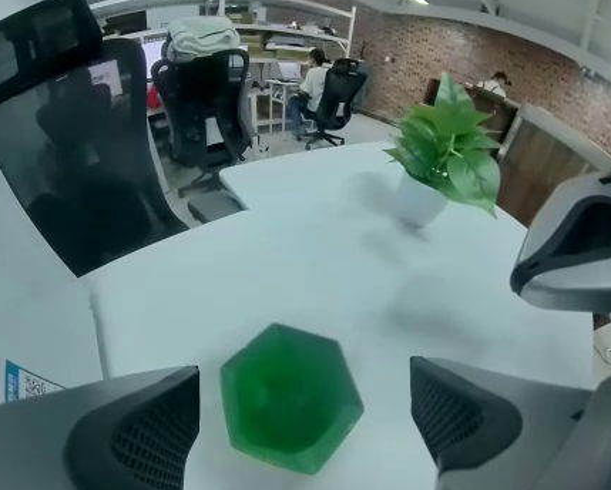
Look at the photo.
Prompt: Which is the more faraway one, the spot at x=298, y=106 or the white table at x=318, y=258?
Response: The spot at x=298, y=106.

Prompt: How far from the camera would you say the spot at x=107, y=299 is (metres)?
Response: 0.193m.

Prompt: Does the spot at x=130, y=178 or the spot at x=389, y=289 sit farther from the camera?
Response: The spot at x=130, y=178.

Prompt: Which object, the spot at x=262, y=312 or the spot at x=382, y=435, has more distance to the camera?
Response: The spot at x=262, y=312.

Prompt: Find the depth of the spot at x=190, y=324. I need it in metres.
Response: 0.194m.

